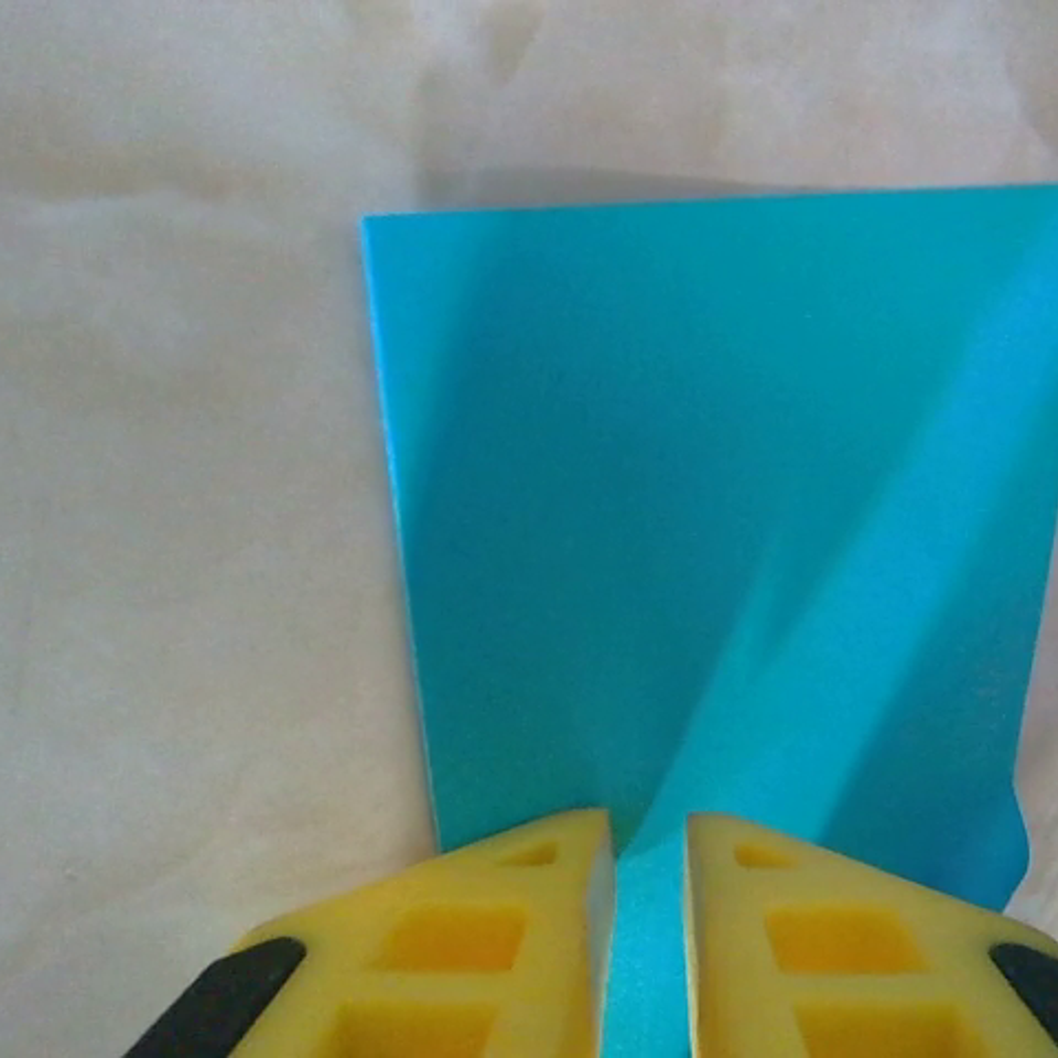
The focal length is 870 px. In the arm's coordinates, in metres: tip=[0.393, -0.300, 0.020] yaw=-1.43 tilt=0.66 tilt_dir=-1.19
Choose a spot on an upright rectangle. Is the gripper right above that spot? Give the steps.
Upright rectangle: pixel (721, 508)
Spot straight below the gripper: (629, 839)
Gap right in the picture ≈ 0.011 m
Gap up in the picture ≈ 0.036 m
Picture right, in the arm's axes = (cos(yaw), sin(yaw)) = (cos(-1.43), sin(-1.43)) = (0.140, -0.990)
Picture up, in the arm's axes = (-sin(yaw), cos(yaw)) = (0.990, 0.140)
Move = gap right × picture right + gap up × picture up = 0.011 × (0.140, -0.990) + 0.036 × (0.990, 0.140) = (0.037, -0.006) m
Target = tip + move = (0.393, -0.300) + (0.037, -0.006) = (0.430, -0.306) m
Length of the move = √(0.037² + (-0.006)²) = 0.037 m
Lined up (within 0.02 m)? 0.037 ≥ 0.02, so no
